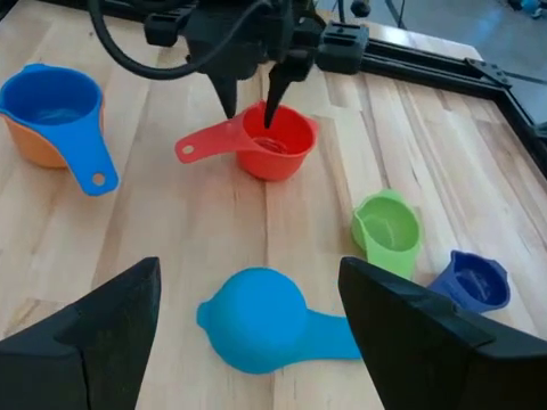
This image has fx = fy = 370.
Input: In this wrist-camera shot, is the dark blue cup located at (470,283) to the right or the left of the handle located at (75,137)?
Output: right
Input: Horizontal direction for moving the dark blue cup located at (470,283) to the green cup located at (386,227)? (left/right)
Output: left
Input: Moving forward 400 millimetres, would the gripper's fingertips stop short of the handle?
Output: no
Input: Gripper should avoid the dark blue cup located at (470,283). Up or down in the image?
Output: up
